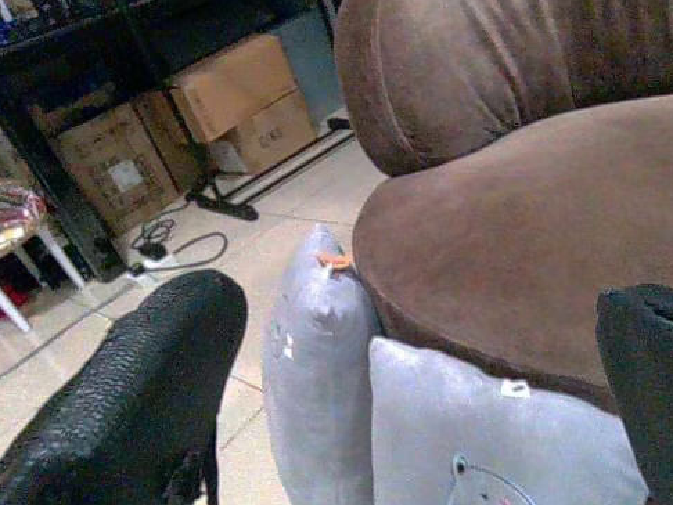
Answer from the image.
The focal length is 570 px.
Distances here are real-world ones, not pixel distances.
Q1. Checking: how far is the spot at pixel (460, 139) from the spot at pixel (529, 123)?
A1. Straight line: 12.8 centimetres.

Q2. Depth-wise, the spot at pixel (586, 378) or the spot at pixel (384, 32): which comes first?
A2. The spot at pixel (586, 378), by the look of it.

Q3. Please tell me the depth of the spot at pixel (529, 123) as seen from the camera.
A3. Looks like 83.4 centimetres.

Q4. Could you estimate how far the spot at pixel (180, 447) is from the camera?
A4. Around 7.5 centimetres.

